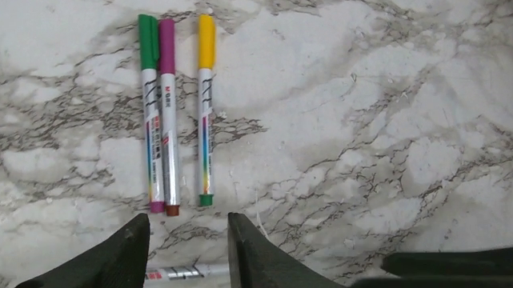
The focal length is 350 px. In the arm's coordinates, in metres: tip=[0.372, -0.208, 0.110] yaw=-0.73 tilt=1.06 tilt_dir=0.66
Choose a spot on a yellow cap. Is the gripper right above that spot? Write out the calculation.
Yellow cap: at (206, 41)
Going straight down, the gripper lands at: (152, 225)
Gap right in the picture ≈ 0.034 m
Gap up in the picture ≈ 0.135 m
Picture right, in the arm's axes = (cos(yaw), sin(yaw)) = (cos(-0.73), sin(-0.73)) = (0.745, -0.667)
Picture up, in the arm's axes = (-sin(yaw), cos(yaw)) = (0.667, 0.745)
Move = gap right × picture right + gap up × picture up = 0.034 × (0.745, -0.667) + 0.135 × (0.667, 0.745) = (0.115, 0.078) m
Target = tip + move = (0.372, -0.208) + (0.115, 0.078) = (0.487, -0.130) m
Distance to move = √(0.115² + 0.078²) = 0.139 m
Lined up (within 0.02 m)? 0.139 ≥ 0.02, so no
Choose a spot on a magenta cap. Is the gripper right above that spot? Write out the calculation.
Magenta cap: at (166, 37)
Going straight down, the gripper lands at: (152, 225)
Gap right in the picture ≈ 0.005 m
Gap up in the picture ≈ 0.133 m
Picture right, in the arm's axes = (cos(yaw), sin(yaw)) = (cos(-0.73), sin(-0.73)) = (0.745, -0.667)
Picture up, in the arm's axes = (-sin(yaw), cos(yaw)) = (0.667, 0.745)
Move = gap right × picture right + gap up × picture up = 0.005 × (0.745, -0.667) + 0.133 × (0.667, 0.745) = (0.092, 0.096) m
Target = tip + move = (0.372, -0.208) + (0.092, 0.096) = (0.464, -0.112) m
Distance to move = √(0.092² + 0.096²) = 0.133 m
Lined up (within 0.02 m)? 0.133 ≥ 0.02, so no
